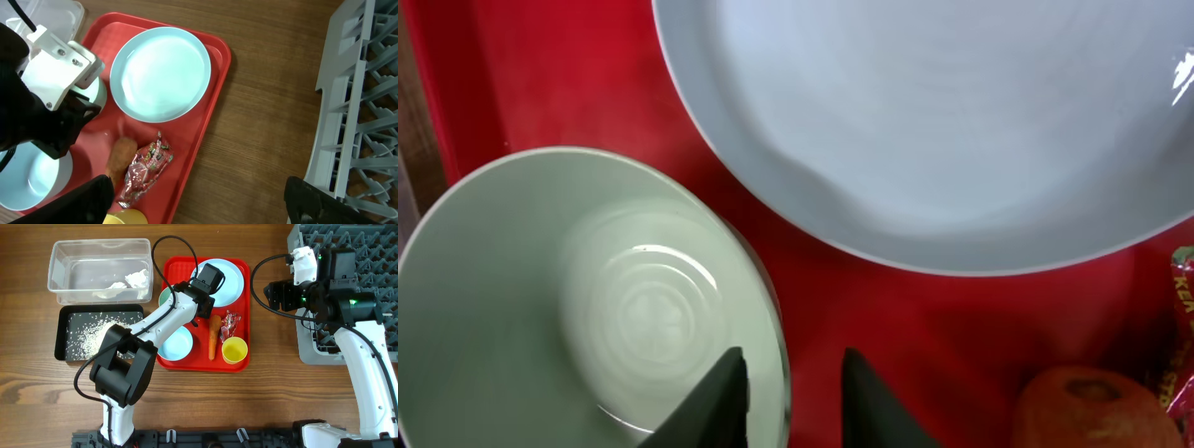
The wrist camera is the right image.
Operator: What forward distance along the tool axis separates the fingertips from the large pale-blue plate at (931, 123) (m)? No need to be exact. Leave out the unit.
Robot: 0.06
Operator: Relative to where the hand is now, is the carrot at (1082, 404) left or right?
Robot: right
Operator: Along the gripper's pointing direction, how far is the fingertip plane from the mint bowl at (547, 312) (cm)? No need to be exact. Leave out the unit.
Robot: 5
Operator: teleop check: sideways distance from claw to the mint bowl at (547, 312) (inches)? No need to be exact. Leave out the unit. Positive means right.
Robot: -4
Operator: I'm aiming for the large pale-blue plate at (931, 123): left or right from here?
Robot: right
